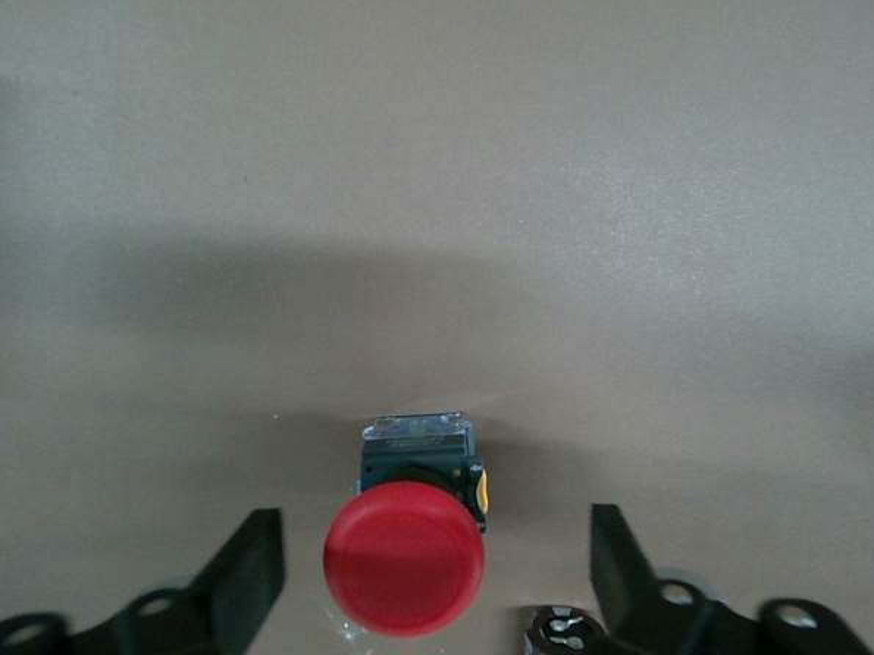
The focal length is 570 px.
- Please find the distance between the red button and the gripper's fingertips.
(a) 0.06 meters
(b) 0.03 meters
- b
